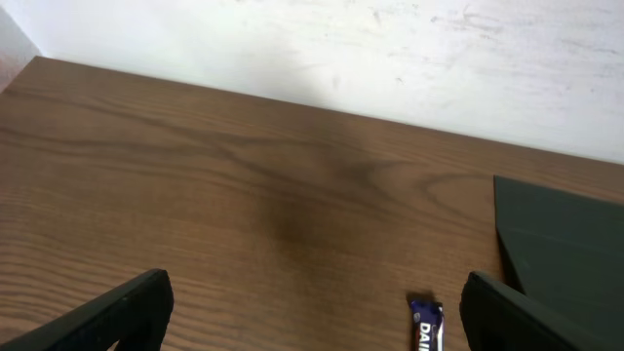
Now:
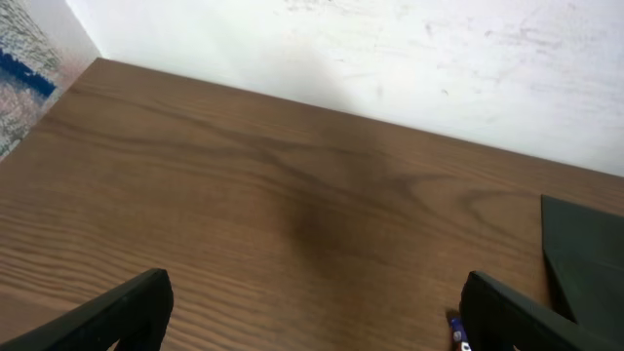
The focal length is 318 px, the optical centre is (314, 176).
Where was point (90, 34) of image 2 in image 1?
[23, 30]
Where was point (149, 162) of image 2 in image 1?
[98, 164]
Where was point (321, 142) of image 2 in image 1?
[278, 135]
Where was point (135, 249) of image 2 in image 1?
[85, 256]
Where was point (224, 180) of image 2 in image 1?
[179, 179]
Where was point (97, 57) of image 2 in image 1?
[36, 55]
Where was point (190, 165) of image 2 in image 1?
[143, 165]
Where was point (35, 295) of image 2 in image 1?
out of view
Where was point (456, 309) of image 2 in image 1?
[416, 293]
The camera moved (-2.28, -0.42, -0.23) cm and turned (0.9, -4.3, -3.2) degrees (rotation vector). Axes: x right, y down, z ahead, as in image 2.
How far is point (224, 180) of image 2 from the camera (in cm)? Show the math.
Match in image 1: (179, 179)
Lens distortion: small
Corrected for the turn = (179, 179) rotated by (-0.9, 4.3, 3.2) degrees = (206, 177)
Shift in x = 206 - 224 = -18 px
Pixels from centre = 206 - 314 = -108 px
Depth = (focal length * move right - pixels from centre * move ahead) / shift = (318 * (-2.28) - (-108) * (-0.23)) / (-18) = (-725.04 - 24.84) / (-18) = -749.88 / (-18) = 41.7 cm
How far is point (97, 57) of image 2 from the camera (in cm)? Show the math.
Match in image 1: (36, 55)
Lens distortion: small
Corrected for the turn = (36, 55) rotated by (-0.9, 4.3, 3.2) degrees = (83, 54)
Shift in x = 83 - 97 = -14 px
Pixels from centre = 83 - 314 = -231 px
Depth = (focal length * move right - pixels from centre * move ahead) / shift = (318 * (-2.28) - (-231) * (-0.23)) / (-14) = (-725.04 - 53.13) / (-14) = -778.17 / (-14) = 55.6 cm
